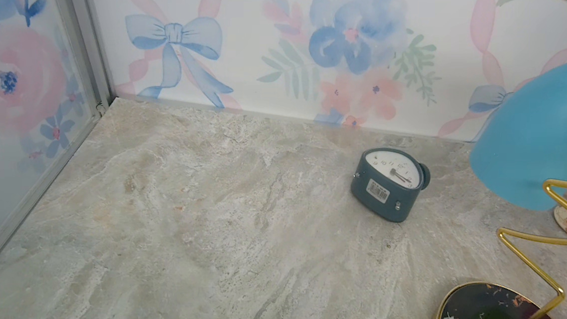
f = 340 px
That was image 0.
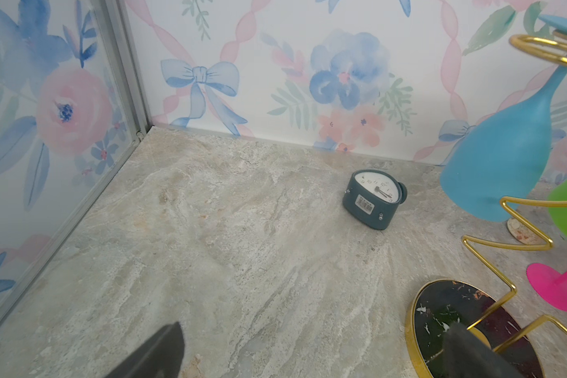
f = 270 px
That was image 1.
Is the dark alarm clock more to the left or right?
Right

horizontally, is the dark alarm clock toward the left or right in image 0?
Right

